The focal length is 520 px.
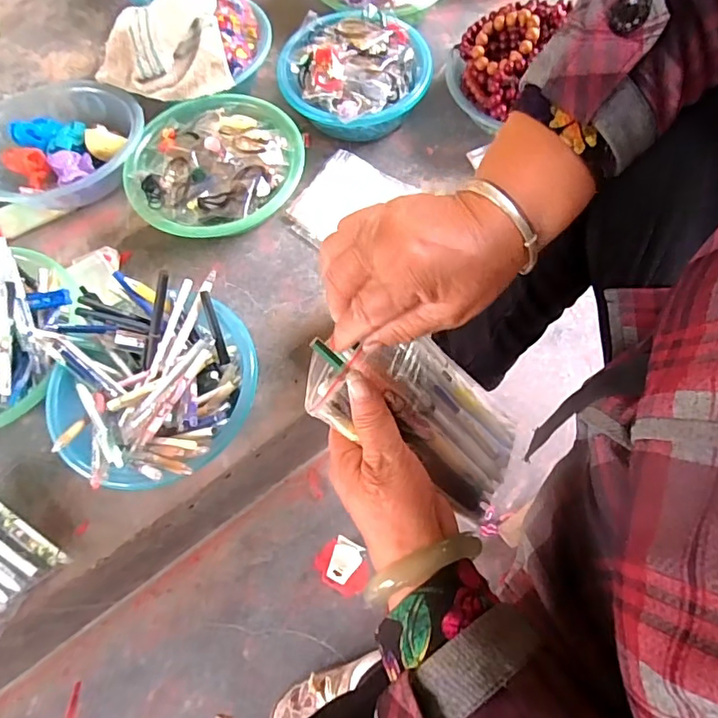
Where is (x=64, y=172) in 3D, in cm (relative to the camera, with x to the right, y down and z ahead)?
(-41.2, -26.7, 76.7)

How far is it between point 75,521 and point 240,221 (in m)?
0.398

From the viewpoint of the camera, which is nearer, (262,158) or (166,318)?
(166,318)

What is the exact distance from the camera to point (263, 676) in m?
0.714

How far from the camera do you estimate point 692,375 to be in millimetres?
220

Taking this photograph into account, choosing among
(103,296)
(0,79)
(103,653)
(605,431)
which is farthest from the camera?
(0,79)

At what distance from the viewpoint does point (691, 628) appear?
0.196 m

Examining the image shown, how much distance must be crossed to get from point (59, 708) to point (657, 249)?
89.2 centimetres

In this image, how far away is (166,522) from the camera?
64.2 centimetres

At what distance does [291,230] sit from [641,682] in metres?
0.659

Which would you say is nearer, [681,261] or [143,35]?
[681,261]

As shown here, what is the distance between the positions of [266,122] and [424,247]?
601mm

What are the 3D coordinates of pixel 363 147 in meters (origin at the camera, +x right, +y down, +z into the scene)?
(0.011, -0.328, 0.787)

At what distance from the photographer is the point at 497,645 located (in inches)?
10.51

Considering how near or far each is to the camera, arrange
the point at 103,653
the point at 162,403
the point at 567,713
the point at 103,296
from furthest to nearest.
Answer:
the point at 103,653
the point at 103,296
the point at 162,403
the point at 567,713

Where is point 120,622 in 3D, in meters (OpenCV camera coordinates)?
(-0.322, 0.358, 0.769)

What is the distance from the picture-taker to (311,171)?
0.787m

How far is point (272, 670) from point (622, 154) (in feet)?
2.393

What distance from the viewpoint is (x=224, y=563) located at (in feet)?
2.543

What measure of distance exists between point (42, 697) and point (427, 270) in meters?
0.816

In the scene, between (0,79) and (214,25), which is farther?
(0,79)

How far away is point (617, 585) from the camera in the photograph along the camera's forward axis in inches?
9.17

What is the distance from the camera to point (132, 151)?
2.383ft
